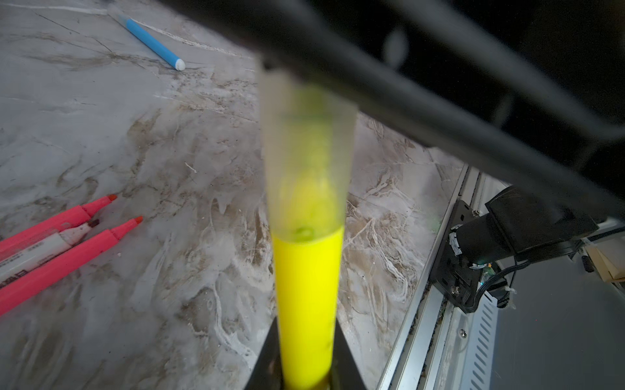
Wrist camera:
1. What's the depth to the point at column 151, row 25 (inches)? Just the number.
13.9
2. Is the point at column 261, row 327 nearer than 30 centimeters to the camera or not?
Yes.
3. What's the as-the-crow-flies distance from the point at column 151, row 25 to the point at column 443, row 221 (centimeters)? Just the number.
57.8
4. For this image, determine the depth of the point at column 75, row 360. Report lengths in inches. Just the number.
6.4
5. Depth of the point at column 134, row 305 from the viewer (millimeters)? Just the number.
189
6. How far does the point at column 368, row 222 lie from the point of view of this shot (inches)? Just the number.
12.9
